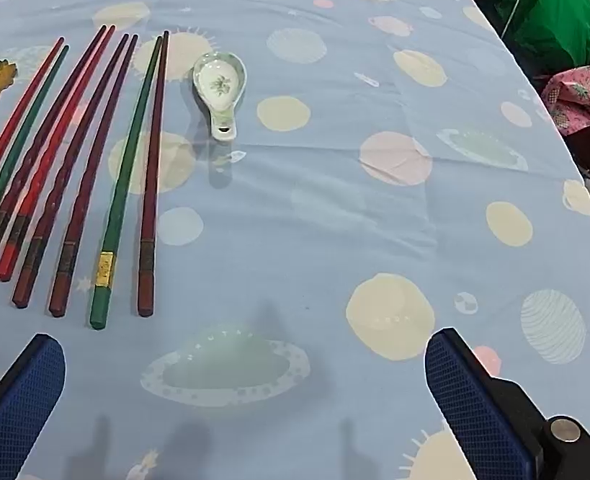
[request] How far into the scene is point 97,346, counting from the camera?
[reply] 19.3cm
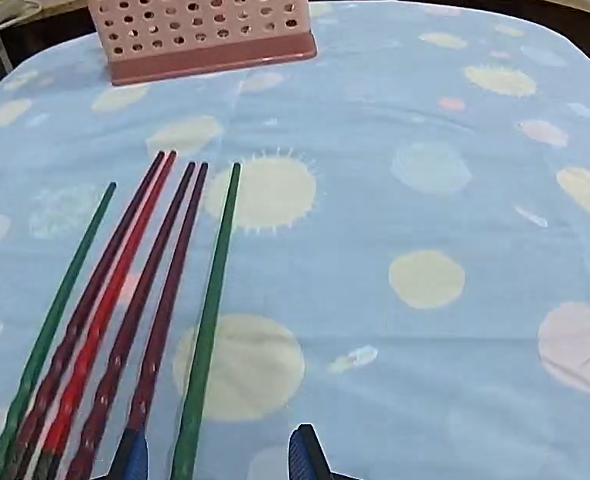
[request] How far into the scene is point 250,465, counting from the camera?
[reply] 15.7cm
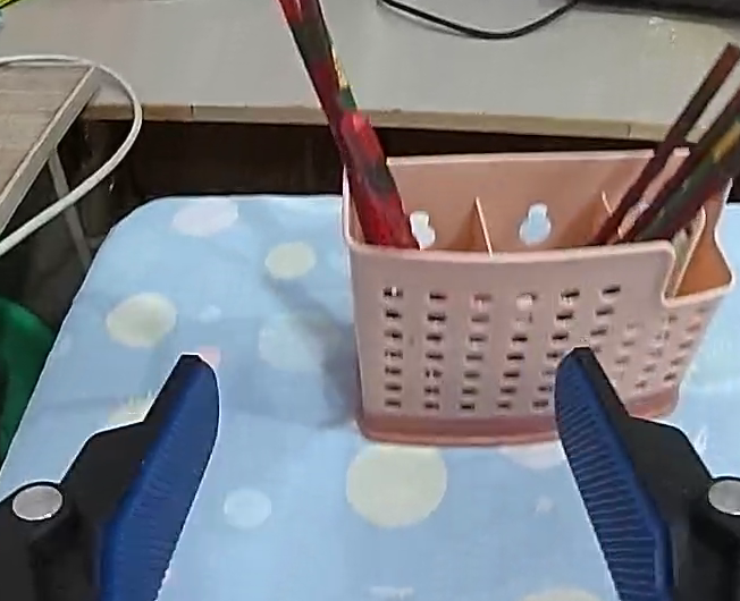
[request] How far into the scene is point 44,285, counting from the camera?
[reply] 67.9cm
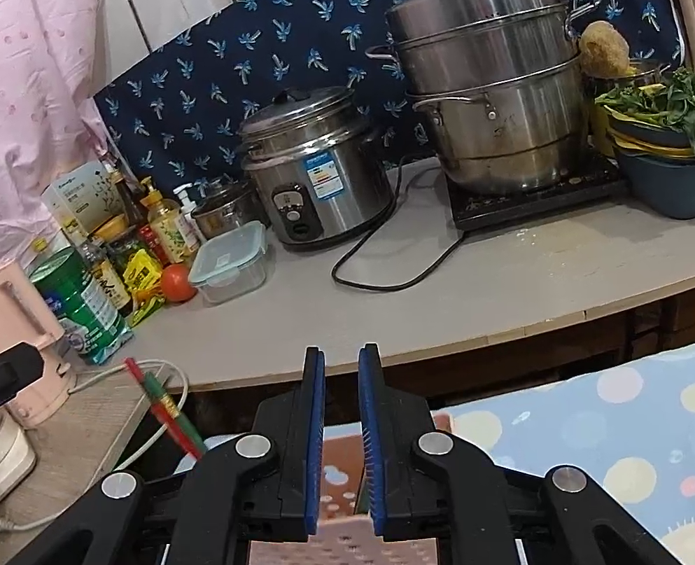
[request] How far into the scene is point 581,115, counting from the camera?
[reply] 55.4cm
